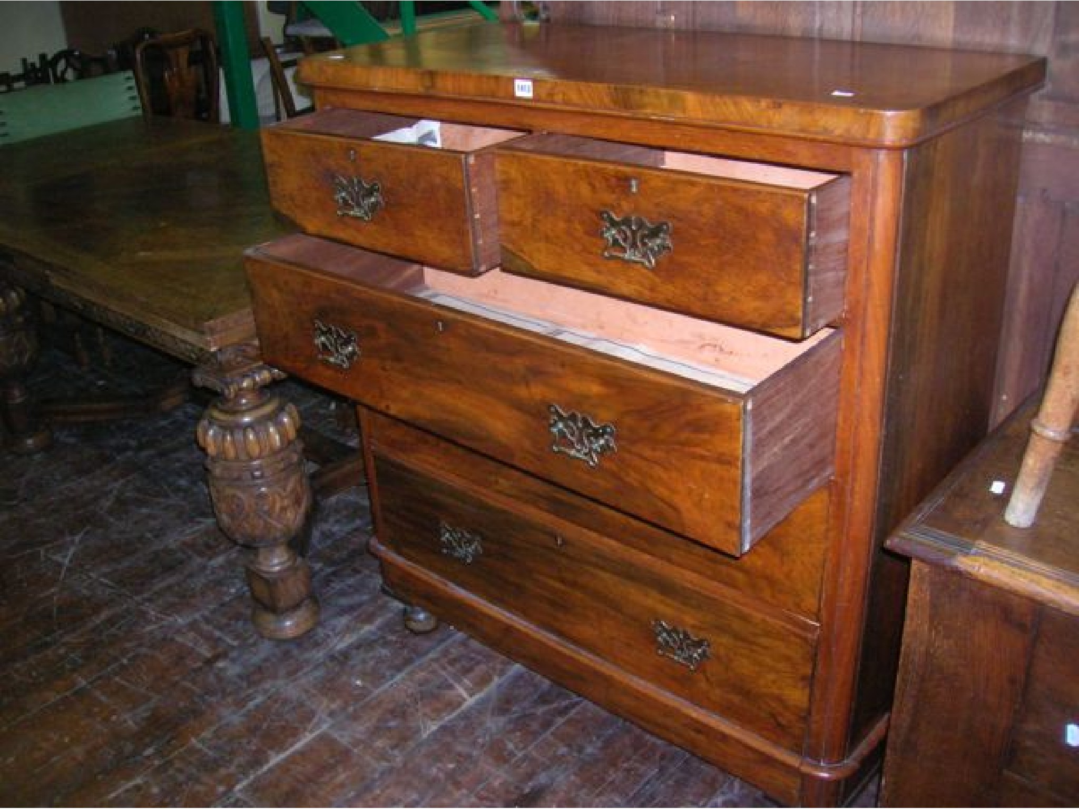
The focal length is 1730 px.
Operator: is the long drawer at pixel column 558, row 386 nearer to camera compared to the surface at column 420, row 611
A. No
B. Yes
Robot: B.
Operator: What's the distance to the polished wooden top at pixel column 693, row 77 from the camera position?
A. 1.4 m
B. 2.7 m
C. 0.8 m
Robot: B.
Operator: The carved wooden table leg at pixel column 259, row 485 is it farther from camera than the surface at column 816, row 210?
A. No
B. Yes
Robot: B.
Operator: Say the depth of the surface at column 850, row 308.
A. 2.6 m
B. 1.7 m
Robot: A.
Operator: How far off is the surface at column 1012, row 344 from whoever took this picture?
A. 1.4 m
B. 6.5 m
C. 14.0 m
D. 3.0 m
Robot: D.
